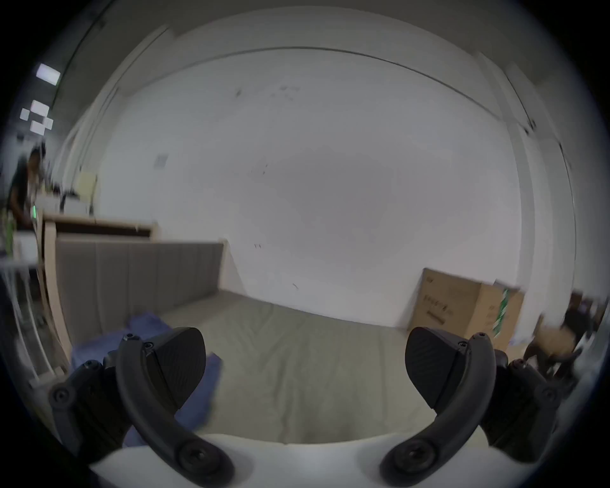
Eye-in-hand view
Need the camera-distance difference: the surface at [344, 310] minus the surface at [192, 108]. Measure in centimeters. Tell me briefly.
Depth difference is -24 centimeters.
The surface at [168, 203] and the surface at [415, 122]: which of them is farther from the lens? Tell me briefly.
The surface at [168, 203] is the farther one.
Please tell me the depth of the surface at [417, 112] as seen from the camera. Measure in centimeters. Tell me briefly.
Maybe 113 centimeters.
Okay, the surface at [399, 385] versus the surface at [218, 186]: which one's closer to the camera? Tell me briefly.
Closer: the surface at [399, 385]
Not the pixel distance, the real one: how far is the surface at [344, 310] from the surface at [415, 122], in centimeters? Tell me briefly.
Around 168 centimeters, point to point.
